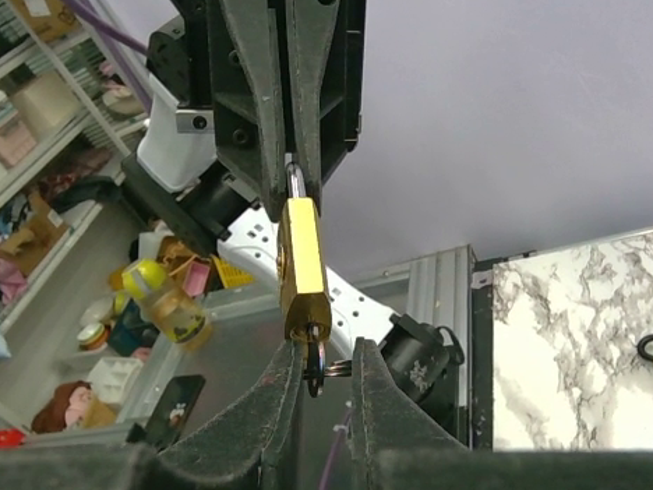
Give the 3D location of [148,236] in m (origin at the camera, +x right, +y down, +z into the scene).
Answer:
(-0.787, -0.034, 2.482)

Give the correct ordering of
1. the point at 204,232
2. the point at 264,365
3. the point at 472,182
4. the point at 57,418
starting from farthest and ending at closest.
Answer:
the point at 57,418, the point at 264,365, the point at 472,182, the point at 204,232

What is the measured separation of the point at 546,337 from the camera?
633 mm

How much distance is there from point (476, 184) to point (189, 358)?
0.551 metres

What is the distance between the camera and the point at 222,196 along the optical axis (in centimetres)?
57.8

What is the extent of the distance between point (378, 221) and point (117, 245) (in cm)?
238.8

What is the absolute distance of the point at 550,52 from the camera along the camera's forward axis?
24.29 inches

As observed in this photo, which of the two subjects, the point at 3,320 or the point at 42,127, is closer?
the point at 3,320

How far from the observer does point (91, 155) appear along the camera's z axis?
2783mm

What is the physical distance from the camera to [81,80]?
2.466 meters

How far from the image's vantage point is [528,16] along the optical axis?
59.8 centimetres

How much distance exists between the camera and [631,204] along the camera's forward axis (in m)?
0.713

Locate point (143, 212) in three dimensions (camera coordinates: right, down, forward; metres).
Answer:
(-0.959, -0.164, 2.938)

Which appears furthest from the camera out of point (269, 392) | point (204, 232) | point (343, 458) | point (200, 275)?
point (200, 275)

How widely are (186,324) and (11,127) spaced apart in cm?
172.9

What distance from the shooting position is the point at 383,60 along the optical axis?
0.664 meters

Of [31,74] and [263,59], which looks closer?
[263,59]

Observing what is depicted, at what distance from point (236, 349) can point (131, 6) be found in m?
0.507

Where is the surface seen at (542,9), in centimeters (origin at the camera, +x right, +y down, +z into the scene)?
(23.3, -25.4, 59.1)

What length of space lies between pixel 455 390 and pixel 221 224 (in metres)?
0.326

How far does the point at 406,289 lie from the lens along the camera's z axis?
81.6 centimetres

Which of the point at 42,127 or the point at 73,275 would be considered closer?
the point at 42,127

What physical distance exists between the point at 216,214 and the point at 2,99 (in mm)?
2035
